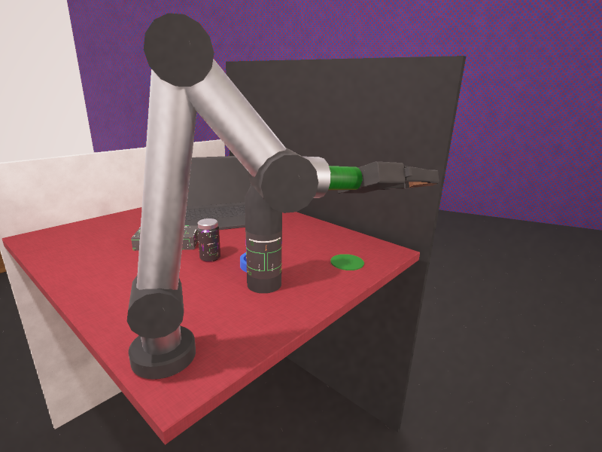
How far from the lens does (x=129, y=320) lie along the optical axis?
0.574 meters

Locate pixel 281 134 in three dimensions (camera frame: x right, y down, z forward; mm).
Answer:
(-82, -374, 1482)

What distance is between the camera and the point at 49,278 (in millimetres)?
925

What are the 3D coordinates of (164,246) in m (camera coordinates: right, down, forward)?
(-0.213, 0.032, 0.566)

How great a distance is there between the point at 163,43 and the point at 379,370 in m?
1.368

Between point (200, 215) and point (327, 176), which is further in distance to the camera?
point (200, 215)

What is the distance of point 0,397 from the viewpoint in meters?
1.570

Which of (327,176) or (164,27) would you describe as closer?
(164,27)

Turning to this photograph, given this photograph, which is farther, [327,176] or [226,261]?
[226,261]

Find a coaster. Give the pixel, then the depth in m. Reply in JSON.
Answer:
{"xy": [347, 262], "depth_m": 1.048}

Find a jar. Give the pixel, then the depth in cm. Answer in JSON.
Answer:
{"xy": [208, 239], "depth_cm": 100.4}

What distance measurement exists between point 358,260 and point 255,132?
642mm

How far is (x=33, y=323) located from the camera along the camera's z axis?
50.27 inches

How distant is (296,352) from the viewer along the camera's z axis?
178.5 cm

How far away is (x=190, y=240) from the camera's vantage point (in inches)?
43.08

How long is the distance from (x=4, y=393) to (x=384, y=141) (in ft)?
6.284

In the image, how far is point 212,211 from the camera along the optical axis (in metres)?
1.402

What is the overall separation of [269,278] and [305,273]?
145mm

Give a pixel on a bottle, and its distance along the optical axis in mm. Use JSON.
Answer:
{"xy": [262, 244], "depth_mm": 840}

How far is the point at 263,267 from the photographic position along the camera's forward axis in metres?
0.862
